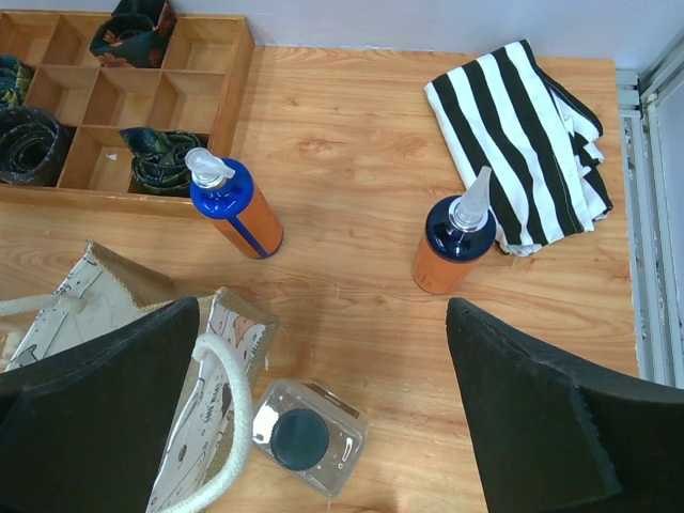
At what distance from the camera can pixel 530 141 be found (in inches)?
18.47

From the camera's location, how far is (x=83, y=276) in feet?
1.055

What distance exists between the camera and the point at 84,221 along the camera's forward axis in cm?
51.0

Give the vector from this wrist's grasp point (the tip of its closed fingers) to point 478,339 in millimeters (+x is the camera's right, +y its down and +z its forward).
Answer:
(46, 5, -32)

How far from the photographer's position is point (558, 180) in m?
0.454

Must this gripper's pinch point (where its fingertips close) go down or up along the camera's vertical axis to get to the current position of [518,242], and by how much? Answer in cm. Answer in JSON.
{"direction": "up", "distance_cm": 3.2}

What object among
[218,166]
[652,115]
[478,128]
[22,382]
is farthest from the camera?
[652,115]

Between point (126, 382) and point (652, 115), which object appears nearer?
point (126, 382)

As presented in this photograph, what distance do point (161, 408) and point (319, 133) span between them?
1.466 feet

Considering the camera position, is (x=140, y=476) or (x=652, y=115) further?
(x=652, y=115)

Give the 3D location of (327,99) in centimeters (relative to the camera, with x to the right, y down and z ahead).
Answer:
(-1.5, -19.7, 53.3)

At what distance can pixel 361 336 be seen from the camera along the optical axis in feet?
1.450

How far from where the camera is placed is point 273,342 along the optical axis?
44.8 centimetres

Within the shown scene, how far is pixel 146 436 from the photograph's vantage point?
4.33 inches

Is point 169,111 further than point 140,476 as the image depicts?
Yes

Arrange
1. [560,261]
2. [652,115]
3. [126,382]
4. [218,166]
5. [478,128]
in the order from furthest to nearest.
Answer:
[652,115], [478,128], [560,261], [218,166], [126,382]

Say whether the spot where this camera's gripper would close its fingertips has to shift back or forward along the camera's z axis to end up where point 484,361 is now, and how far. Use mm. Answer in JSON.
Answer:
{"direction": "back", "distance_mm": 37}

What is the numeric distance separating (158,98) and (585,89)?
526mm

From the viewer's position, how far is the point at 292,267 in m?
0.471

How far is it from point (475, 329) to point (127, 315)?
29.3 cm

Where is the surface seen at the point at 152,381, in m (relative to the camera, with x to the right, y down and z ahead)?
(-0.051, 0.035, 0.113)

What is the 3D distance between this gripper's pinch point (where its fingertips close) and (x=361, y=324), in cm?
30.4

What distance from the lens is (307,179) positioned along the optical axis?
1.648ft

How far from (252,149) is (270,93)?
0.084 metres

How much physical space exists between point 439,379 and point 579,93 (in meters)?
0.388

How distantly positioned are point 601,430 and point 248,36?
0.593m

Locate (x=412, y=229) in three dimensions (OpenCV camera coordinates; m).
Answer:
(0.083, -0.028, 0.473)
